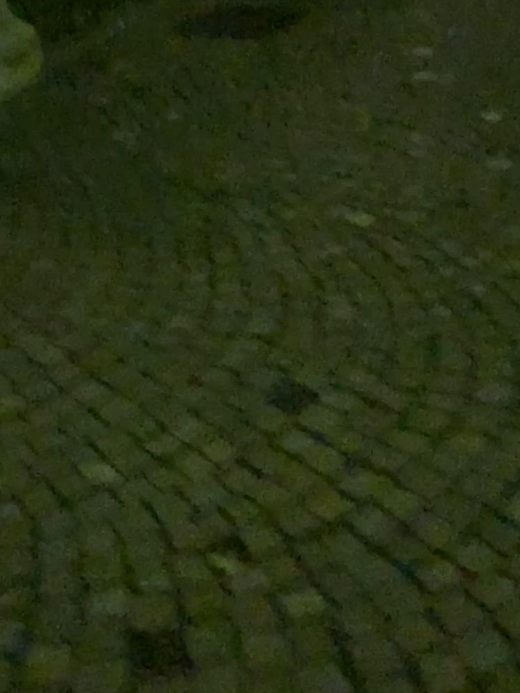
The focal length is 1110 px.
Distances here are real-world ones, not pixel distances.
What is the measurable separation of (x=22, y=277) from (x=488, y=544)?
1769mm

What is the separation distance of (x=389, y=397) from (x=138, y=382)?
64 cm

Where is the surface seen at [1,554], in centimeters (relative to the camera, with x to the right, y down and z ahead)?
(-53, 43, 233)

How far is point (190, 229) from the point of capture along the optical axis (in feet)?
12.2

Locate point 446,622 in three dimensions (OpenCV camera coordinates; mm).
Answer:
(342, 502, 2133)

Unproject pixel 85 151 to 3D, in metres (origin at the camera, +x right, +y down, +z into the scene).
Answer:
(-0.70, -0.78, 4.35)

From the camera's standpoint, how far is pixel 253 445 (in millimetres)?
2624

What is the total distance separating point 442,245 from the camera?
3.56 metres

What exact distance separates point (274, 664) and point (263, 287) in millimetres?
1477

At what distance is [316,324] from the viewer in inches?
124

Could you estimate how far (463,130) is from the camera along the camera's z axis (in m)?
4.28

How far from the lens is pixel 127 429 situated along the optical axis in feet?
8.77

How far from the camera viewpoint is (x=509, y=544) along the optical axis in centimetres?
232

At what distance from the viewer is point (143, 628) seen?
2.13 metres

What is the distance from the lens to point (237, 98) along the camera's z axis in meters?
4.55
